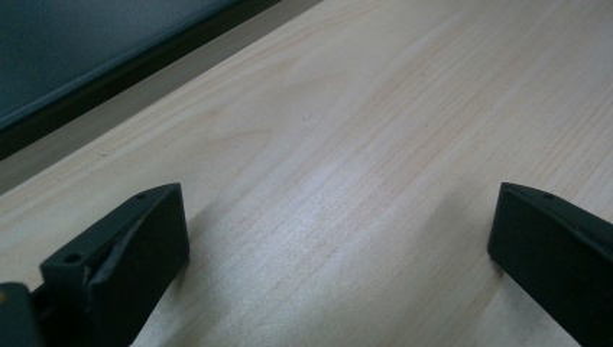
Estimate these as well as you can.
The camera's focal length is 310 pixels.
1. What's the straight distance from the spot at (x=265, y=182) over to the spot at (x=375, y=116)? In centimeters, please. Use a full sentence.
The vector from the spot at (x=265, y=182) to the spot at (x=375, y=116) has a length of 5.8 centimeters.
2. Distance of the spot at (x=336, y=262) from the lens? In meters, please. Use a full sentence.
The camera sees the spot at (x=336, y=262) at a depth of 0.109 meters.
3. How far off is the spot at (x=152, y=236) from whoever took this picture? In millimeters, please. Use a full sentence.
The estimated depth of the spot at (x=152, y=236) from the camera is 74 millimeters.
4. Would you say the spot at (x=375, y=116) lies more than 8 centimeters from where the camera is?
Yes
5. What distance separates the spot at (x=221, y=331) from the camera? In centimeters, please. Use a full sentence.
Along the camera's viewing axis, the spot at (x=221, y=331) is 10.0 centimeters out.
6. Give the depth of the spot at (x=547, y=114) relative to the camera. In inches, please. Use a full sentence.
Seen from the camera, the spot at (x=547, y=114) lies at a depth of 5.4 inches.
